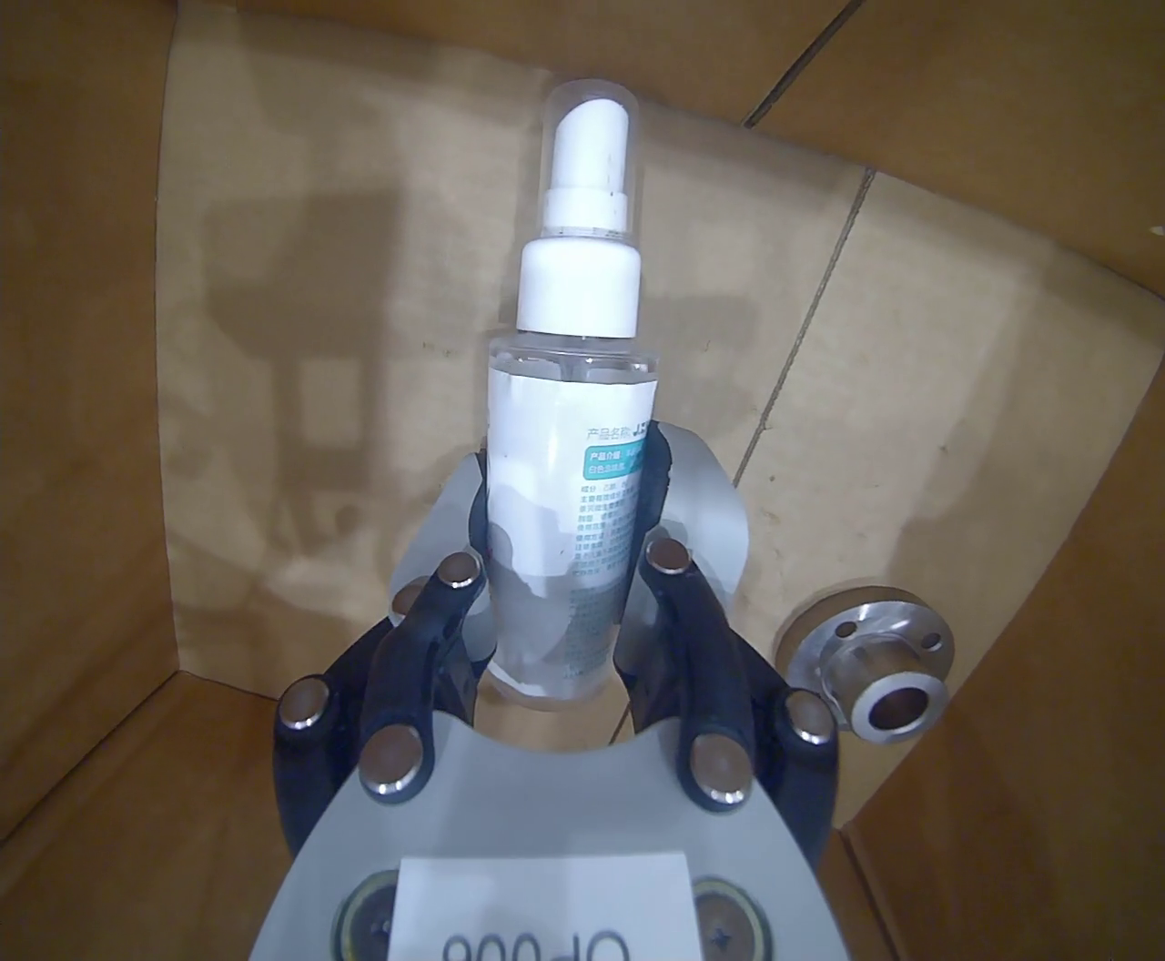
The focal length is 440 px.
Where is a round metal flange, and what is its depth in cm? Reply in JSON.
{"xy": [874, 669], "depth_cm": 12.5}
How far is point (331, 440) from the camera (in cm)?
13.0
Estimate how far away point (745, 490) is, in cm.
12.7
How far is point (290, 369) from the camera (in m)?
0.123
